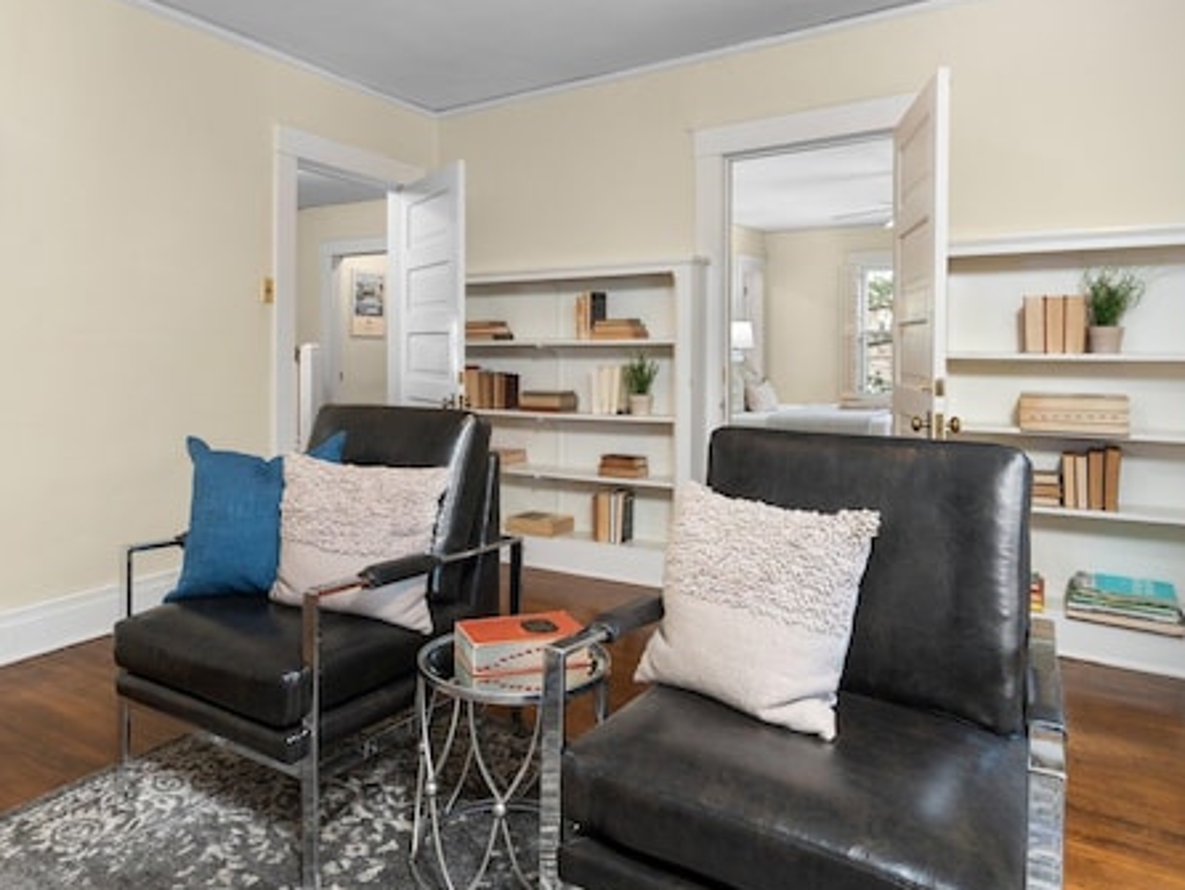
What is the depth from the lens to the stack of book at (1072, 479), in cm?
306.4
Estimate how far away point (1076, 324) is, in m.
3.084
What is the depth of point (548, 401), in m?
4.516
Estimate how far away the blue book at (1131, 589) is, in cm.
309.9
